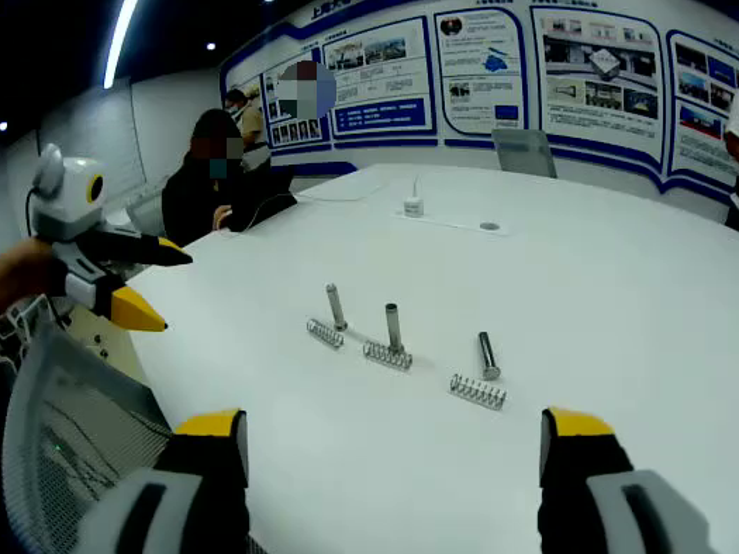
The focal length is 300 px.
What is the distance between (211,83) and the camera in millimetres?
3548

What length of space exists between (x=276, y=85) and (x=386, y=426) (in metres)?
3.857

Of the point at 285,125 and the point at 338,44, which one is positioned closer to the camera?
the point at 338,44

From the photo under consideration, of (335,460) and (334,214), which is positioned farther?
(334,214)

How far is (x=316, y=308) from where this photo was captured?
1.276 feet

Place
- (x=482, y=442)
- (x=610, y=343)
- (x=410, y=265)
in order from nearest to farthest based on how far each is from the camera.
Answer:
(x=482, y=442), (x=610, y=343), (x=410, y=265)

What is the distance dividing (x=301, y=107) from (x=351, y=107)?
741 mm

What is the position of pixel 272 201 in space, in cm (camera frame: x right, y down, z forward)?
(-28.4, -21.6, 81.0)

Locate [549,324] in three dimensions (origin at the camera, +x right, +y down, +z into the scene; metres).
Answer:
(0.207, 0.056, 0.295)

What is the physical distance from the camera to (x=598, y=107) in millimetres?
1288

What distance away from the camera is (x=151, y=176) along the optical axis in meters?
3.413

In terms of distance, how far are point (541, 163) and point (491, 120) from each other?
2.608ft

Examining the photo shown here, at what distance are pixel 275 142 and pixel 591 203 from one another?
3.725 meters

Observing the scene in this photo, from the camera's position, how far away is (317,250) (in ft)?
1.798

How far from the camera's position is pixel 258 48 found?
9.195ft

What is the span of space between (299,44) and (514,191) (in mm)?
3125

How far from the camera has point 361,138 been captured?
2.682m

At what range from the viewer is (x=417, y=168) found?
1.131m

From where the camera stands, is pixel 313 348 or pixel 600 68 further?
pixel 600 68

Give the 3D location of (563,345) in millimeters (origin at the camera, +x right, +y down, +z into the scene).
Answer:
(206, 75, 262)

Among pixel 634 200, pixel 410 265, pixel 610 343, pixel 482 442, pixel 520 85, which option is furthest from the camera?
pixel 520 85

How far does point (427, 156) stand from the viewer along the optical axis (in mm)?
2370

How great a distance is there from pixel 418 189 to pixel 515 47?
5.585 feet
